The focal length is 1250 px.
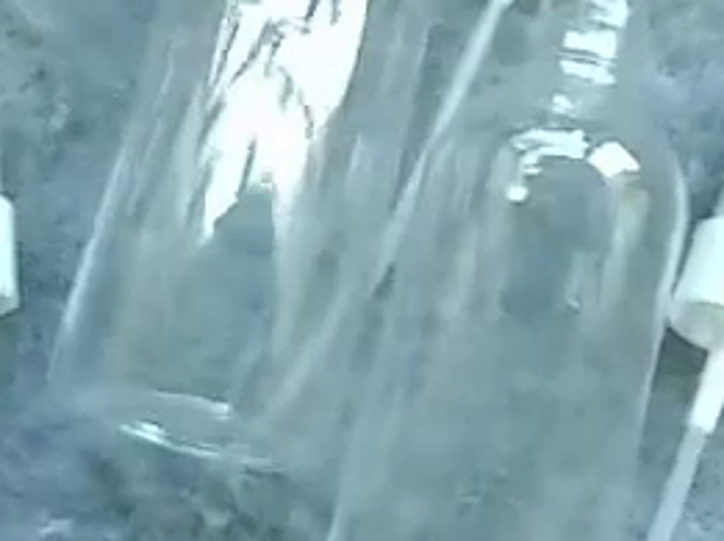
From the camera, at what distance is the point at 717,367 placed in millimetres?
202

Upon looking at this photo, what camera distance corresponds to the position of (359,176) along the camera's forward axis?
0.716 feet

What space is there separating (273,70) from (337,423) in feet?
0.206

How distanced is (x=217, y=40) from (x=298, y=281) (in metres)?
0.045

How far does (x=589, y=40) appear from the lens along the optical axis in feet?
0.751

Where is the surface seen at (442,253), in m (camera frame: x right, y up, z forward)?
(0.014, 0.003, 0.216)

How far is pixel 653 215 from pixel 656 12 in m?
0.039

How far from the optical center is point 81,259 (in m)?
0.210

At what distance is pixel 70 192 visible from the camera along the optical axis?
213mm

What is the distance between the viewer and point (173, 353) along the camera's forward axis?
207 millimetres

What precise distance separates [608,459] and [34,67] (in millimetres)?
118

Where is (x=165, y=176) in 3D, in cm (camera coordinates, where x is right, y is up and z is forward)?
(-3.3, 1.6, 21.5)

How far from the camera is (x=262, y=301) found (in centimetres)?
21.1

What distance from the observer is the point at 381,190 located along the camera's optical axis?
21.8 centimetres

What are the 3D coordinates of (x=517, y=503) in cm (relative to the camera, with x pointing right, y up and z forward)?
(2.6, -3.9, 20.6)

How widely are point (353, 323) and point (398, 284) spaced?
0.010 m

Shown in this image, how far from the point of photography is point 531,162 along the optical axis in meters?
0.221
